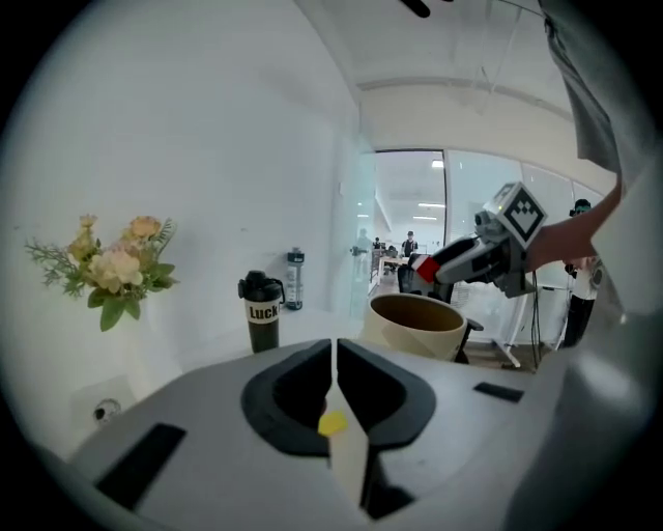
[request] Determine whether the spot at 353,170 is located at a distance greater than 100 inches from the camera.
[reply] No.
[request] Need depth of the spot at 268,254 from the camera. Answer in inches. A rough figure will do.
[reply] Looks like 21 inches.
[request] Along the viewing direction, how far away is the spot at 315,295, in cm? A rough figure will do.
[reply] I'd say 89 centimetres.
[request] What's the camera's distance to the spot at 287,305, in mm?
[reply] Roughly 640 millimetres.
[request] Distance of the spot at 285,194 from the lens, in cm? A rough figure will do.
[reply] About 58 centimetres from the camera.
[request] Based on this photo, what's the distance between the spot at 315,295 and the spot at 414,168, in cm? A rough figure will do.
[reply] That's roughly 209 centimetres.
